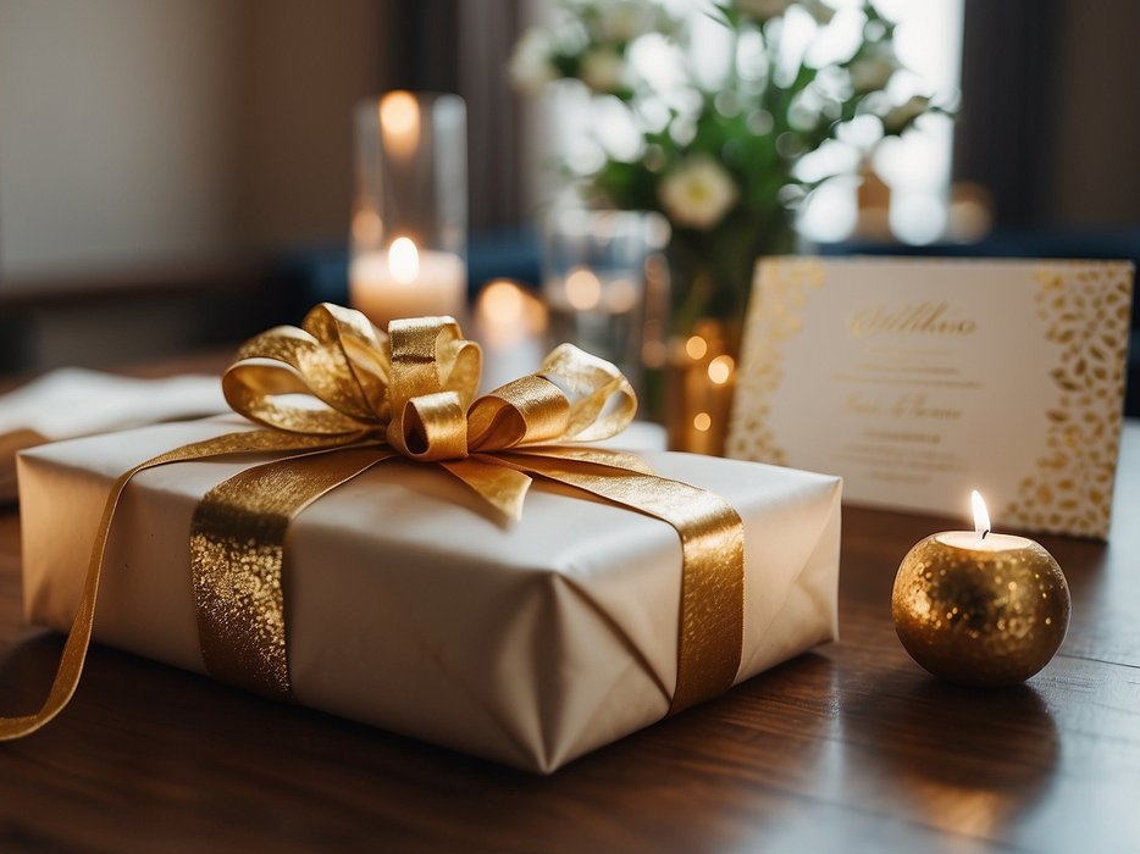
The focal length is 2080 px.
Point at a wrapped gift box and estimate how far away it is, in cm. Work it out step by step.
Position in the image: (440, 588)
Opposite edges: (25, 553), (836, 624)
Size in the image = sqrt((836 - 25)**2 + (624 - 553)**2) = 814 px
Actual size ~ 31.3 cm
Distance = focal length * actual size / size in the image = 2080 * 31.3 / 814 = 80.0 cm
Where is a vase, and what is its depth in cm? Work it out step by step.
Position in the image: (713, 320)
Opposite edges: (681, 450), (740, 211)
Size in the image = sqrt((740 - 681)**2 + (450 - 211)**2) = 246 px
Actual size ~ 15.7 cm
Distance = focal length * actual size / size in the image = 2080 * 15.7 / 246 = 132.7 cm
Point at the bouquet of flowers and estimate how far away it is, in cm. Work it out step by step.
Position in the image: (724, 117)
Opposite edges: (573, 173), (898, 64)
Size in the image = sqrt((898 - 573)**2 + (173 - 64)**2) = 343 px
Actual size ~ 21.9 cm
Distance = focal length * actual size / size in the image = 2080 * 21.9 / 343 = 132.8 cm
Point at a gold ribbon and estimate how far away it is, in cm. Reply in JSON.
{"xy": [382, 422], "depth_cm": 90.1}
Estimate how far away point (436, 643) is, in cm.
78.1
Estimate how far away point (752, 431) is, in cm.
109.5
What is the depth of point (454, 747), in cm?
78.8
